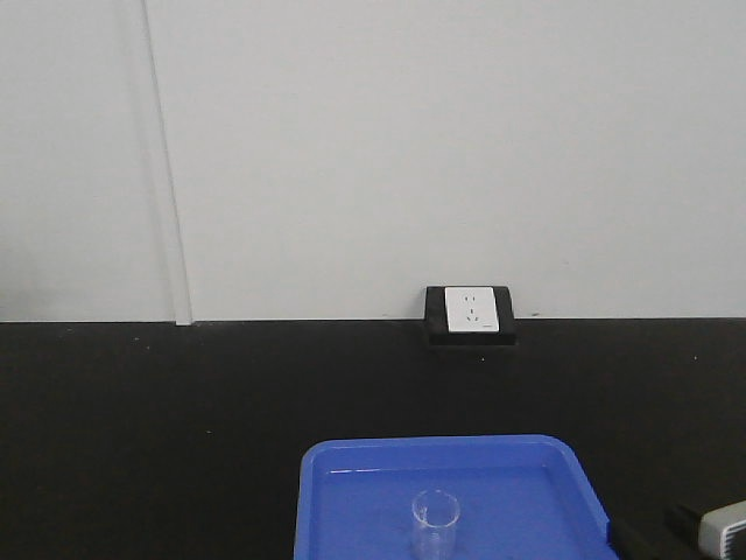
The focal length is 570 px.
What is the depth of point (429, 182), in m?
0.948
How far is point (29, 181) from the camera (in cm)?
93.4
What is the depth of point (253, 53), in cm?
86.0
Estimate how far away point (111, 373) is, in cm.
91.8
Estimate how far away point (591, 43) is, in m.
0.863
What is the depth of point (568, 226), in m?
0.985
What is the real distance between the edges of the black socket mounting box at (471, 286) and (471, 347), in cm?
11.0
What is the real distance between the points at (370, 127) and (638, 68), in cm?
42.1
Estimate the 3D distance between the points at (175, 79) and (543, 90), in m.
0.568
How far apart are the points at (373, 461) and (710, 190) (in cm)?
72.0
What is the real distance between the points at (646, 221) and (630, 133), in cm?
15.9
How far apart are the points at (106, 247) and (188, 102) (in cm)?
30.0
